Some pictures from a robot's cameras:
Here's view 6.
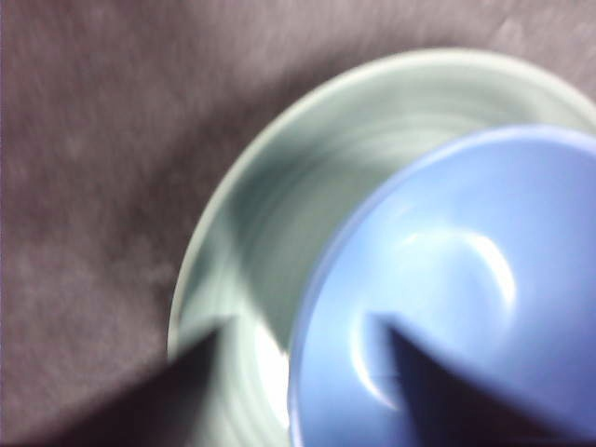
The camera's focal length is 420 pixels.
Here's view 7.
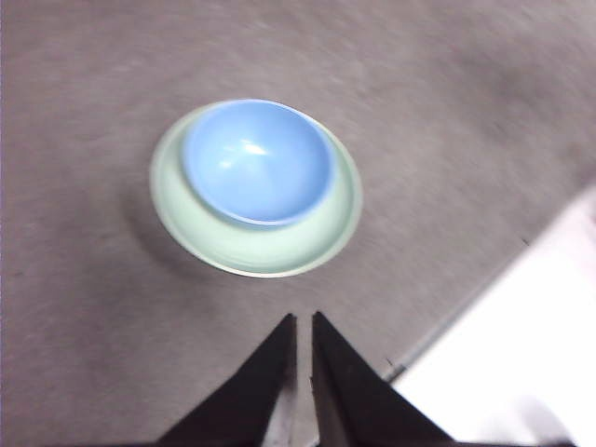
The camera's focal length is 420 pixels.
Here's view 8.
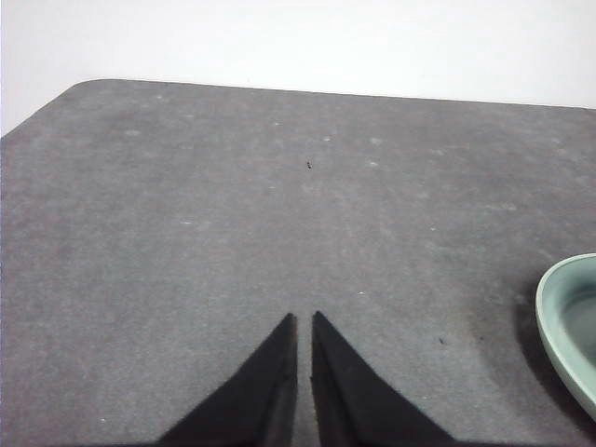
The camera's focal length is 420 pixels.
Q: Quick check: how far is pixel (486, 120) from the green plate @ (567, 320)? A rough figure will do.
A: 43 centimetres
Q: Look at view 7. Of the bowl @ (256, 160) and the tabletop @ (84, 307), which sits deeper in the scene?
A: the bowl
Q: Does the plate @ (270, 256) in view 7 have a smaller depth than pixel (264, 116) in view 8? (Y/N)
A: Y
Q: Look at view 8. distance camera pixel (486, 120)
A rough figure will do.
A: 65 centimetres
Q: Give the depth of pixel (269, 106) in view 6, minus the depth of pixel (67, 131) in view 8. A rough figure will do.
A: -33 centimetres
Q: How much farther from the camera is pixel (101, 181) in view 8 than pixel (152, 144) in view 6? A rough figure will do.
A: 26 centimetres
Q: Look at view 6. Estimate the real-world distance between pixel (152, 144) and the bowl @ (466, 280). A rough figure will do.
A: 14 centimetres
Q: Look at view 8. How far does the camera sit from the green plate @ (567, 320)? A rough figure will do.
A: 30 centimetres
